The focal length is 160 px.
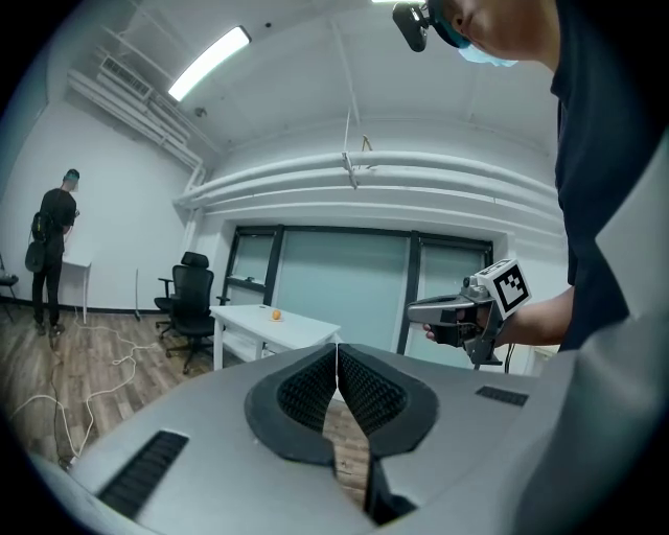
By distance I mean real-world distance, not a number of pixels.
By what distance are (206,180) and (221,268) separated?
6.158 ft

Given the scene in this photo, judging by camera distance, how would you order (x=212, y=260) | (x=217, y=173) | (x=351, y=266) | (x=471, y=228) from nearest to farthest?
(x=471, y=228) < (x=351, y=266) < (x=212, y=260) < (x=217, y=173)

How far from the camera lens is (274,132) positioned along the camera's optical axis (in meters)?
2.02

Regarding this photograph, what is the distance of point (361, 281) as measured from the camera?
5.804 feet

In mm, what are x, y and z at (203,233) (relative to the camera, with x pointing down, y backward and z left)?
(-581, -2289, 2356)

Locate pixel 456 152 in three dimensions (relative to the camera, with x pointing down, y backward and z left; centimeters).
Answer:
(-130.4, -130.2, -136.7)

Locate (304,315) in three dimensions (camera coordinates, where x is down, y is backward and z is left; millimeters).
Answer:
(612, -1902, 392)

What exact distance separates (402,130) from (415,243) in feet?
4.78

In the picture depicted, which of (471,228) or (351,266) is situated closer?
(471,228)

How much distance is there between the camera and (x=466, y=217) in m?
1.24

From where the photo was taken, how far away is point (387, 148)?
1.53 meters

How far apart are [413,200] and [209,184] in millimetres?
2406

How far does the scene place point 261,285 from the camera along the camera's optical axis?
2.07m

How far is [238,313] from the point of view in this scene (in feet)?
3.59

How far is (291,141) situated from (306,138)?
258 millimetres

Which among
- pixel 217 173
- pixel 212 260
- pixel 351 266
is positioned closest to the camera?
pixel 351 266

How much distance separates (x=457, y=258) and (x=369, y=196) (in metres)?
1.17

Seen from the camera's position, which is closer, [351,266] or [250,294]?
[351,266]

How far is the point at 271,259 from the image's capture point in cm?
204.7

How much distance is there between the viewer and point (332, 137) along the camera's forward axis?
1.71 meters

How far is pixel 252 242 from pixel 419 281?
94.97 inches

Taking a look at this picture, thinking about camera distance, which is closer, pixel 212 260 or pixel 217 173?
pixel 212 260

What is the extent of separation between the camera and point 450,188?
106.6 cm
